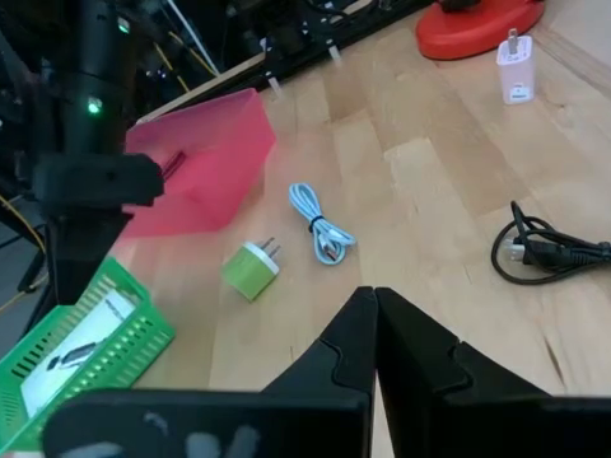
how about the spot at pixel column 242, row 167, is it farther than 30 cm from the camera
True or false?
True
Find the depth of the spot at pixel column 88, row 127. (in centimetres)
Around 24.8 cm
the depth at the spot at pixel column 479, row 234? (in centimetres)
Around 30.0 cm
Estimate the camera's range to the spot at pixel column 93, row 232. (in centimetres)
Around 27.5 cm
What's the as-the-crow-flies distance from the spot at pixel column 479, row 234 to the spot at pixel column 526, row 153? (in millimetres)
Around 92 mm
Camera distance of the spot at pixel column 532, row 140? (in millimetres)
Around 338 mm
